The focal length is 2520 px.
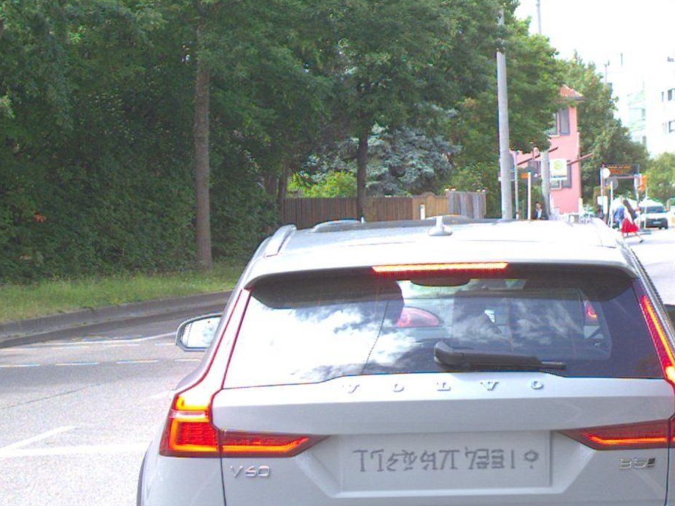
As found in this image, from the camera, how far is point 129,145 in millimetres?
55175

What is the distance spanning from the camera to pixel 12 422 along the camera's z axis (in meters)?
20.7

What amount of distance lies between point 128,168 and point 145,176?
113 cm

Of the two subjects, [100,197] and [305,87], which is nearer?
[100,197]

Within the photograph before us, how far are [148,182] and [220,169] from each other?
5969mm

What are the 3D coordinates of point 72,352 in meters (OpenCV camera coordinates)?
(-3.35, 1.25, 31.85)

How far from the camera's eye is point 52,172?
172 ft

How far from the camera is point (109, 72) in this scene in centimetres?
5004

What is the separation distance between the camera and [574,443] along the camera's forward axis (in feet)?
22.4

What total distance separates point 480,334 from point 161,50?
45.0 meters

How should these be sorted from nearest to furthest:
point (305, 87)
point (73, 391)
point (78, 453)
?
1. point (78, 453)
2. point (73, 391)
3. point (305, 87)

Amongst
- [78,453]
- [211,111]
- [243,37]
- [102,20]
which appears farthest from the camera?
[211,111]

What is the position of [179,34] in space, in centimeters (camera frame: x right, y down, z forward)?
(-338, -463, 5385)

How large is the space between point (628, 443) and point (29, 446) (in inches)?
459

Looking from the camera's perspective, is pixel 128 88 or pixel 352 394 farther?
pixel 128 88

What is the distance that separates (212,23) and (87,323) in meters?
14.5

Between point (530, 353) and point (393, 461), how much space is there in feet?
6.50

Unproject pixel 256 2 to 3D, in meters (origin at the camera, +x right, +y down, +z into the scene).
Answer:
(-1.63, -5.03, 50.97)

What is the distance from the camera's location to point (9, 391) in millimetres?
24722

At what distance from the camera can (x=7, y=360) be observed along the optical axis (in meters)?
30.9

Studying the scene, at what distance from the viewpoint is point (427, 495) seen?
6.89 m

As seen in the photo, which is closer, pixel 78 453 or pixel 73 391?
pixel 78 453

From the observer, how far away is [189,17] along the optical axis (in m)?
47.5
